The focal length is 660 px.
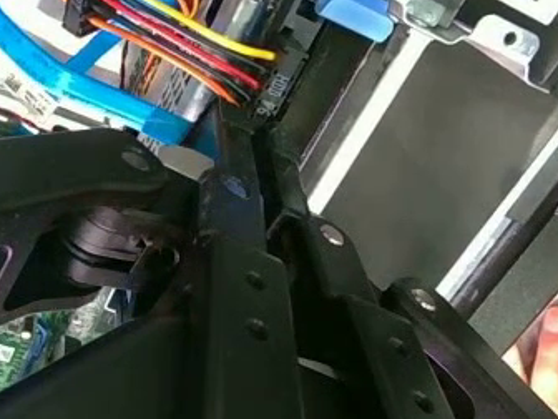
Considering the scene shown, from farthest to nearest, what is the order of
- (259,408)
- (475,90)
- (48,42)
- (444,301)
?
(48,42) > (475,90) > (444,301) > (259,408)

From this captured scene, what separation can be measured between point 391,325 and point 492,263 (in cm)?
8.4

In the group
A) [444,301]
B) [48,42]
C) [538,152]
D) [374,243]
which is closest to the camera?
[444,301]

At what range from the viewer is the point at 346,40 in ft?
0.516

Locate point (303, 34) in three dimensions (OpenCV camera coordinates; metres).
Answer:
(0.005, -0.041, 0.153)

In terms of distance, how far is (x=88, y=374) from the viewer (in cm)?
7.4

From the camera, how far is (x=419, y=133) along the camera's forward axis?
0.256 m

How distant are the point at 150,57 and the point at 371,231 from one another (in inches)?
4.27

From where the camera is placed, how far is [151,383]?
3.09 inches

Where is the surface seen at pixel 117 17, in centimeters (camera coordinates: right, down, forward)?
(-3.7, -4.4, 14.7)

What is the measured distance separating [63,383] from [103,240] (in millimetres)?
42

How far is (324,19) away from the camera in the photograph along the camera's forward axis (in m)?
0.152

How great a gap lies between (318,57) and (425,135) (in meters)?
0.103

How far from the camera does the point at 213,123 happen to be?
15.6 cm

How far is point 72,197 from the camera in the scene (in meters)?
0.097

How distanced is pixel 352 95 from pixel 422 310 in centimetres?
6.2

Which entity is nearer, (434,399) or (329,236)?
(434,399)

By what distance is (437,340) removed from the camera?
119 mm

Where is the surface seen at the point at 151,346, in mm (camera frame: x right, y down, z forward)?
(-16, 17, 83)

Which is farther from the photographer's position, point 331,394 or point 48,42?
point 48,42

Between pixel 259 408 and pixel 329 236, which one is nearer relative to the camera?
pixel 259 408

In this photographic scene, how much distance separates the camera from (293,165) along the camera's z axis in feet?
0.505
